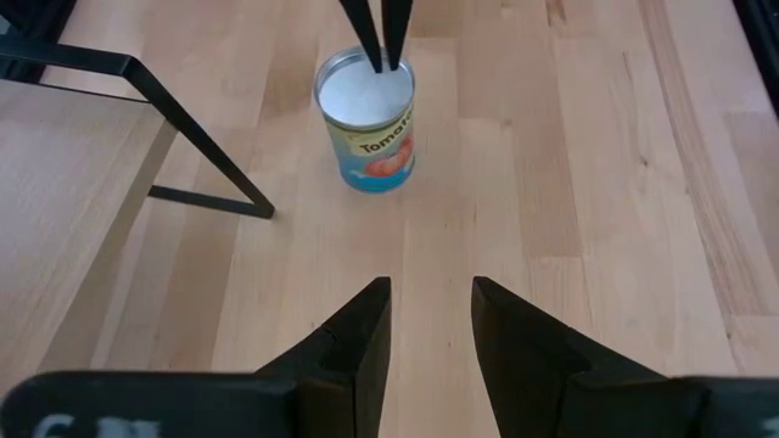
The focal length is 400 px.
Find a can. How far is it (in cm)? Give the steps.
Location: (363, 96)
Opposite edges: (325, 119), (412, 119)
Apparent size = 412 - 325 = 87 px
Physical size ≈ 5.8 cm
Distance = focal length × physical size / apparent size = 400 × 5.8 / 87 = 26.7 cm
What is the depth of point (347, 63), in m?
0.26
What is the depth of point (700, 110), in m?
0.35
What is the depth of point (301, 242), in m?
0.33
